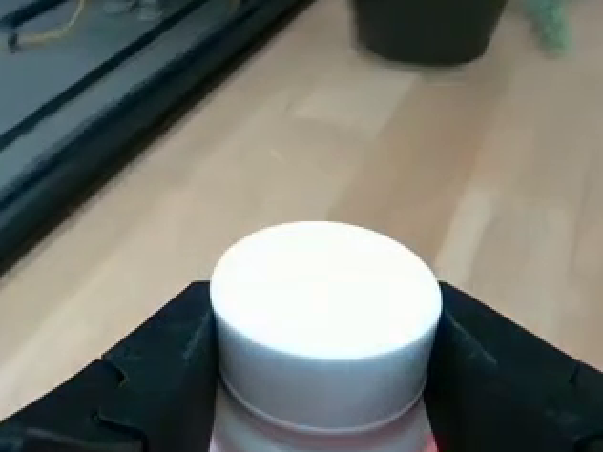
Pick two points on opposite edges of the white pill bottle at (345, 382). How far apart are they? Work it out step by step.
Actual size ≈ 2.9 cm
Opposite edges: (222, 380), (422, 384)
Size in the image = √((422 − 222)² + (384 − 380)²) = 200 px
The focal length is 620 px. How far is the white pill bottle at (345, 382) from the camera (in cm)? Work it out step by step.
Depth = focal length × actual size ÷ size in the image = 620 × 2.9 ÷ 200 = 9.0 cm
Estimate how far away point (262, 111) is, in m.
0.324
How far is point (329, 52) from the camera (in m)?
0.374
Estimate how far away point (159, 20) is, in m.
2.501
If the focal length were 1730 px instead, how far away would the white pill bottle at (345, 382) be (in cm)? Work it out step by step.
Depth = focal length × actual size ÷ size in the image = 1730 × 2.9 ÷ 200 = 25.1 cm
